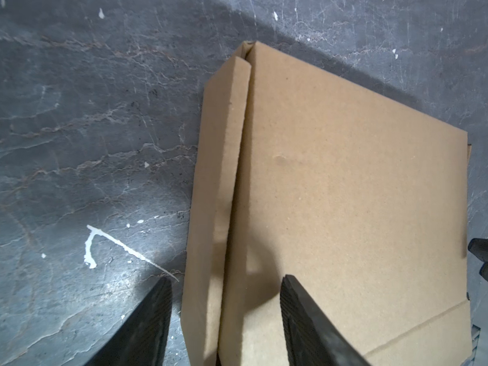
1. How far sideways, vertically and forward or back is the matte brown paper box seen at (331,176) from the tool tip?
I can touch the matte brown paper box seen at (331,176) with my fingertips by moving 6.2 cm to the right, 3.3 cm up and 4.3 cm forward.
